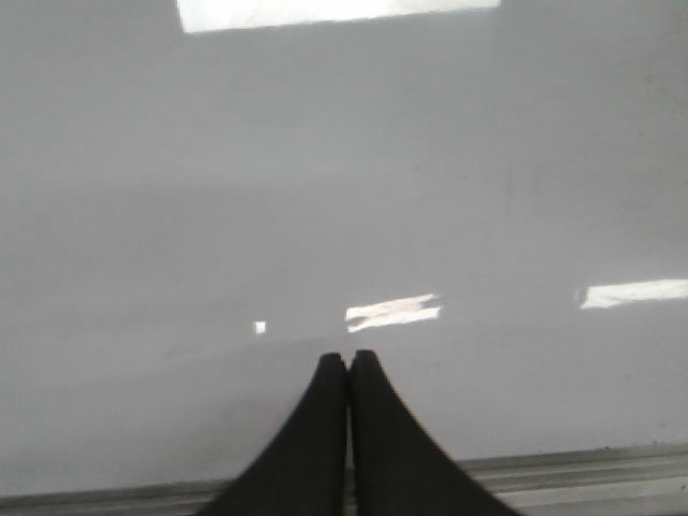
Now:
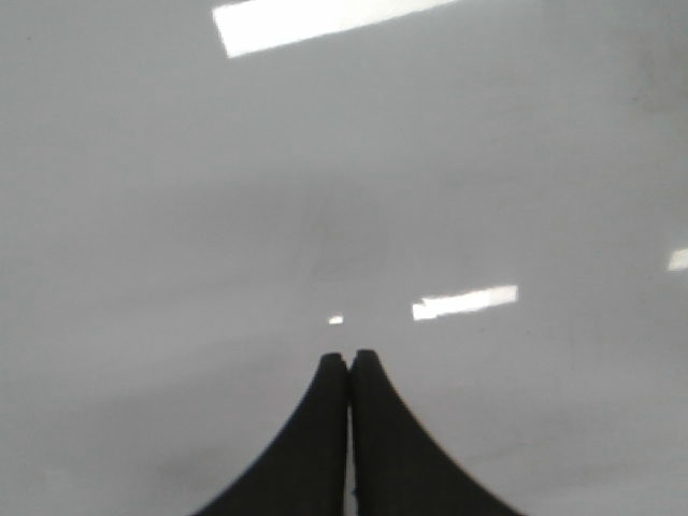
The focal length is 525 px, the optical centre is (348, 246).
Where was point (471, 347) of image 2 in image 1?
[405, 190]
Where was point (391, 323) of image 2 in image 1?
[321, 152]
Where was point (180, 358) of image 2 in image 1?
[61, 160]
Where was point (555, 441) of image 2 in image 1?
[482, 301]
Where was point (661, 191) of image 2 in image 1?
[623, 51]
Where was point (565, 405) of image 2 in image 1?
[498, 264]
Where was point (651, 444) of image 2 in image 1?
[582, 315]
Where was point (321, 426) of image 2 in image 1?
on the gripper
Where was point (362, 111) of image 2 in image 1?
out of view
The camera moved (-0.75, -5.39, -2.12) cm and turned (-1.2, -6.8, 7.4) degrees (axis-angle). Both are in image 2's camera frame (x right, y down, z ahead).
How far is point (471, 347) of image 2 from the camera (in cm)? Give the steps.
Match in image 1: (405, 190)
Lens distortion: small
Corrected for the turn = (405, 190) rotated by (1.2, 6.8, -7.4) degrees = (461, 167)
Shift in y = 167 - 347 = -180 px
Pixels from centre = 167 - 246 = -79 px
Depth = (focal length · move down - pixels from centre · move ahead) / shift = (525 · (-5.39) - (-79) · (-2.12)) / (-180) = (-2829.75 - 167.48) / (-180) = -2997.23 / (-180) = 16.7 cm
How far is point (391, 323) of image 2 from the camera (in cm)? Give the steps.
Match in image 1: (321, 152)
Lens distortion: small
Corrected for the turn = (321, 152) rotated by (1.2, 6.8, -7.4) degrees = (371, 141)
Shift in y = 141 - 323 = -182 px
Pixels from centre = 141 - 246 = -105 px
Depth = (focal length · move down - pixels from centre · move ahead) / shift = (525 · (-5.39) - (-105) · (-2.12)) / (-182) = (-2829.75 - 222.6) / (-182) = -3052.35 / (-182) = 16.8 cm
